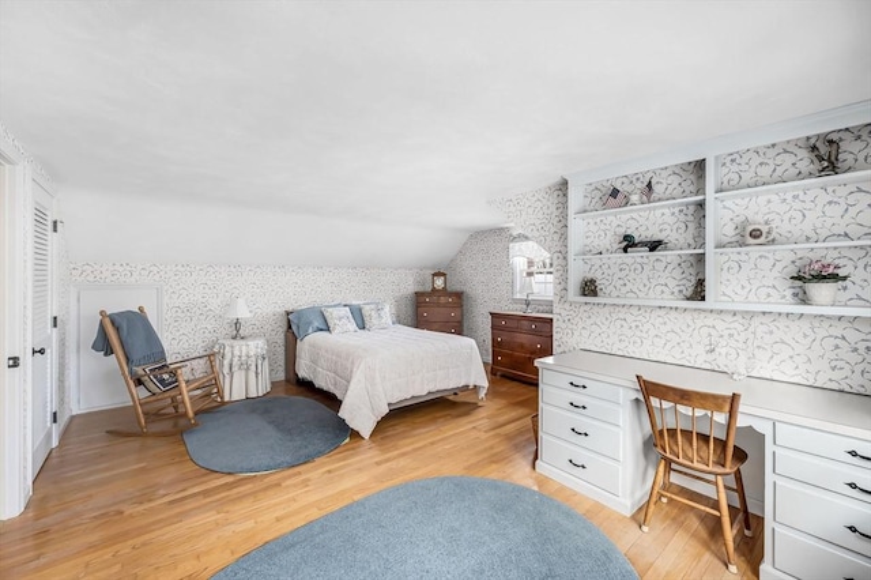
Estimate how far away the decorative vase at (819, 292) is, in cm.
201.6
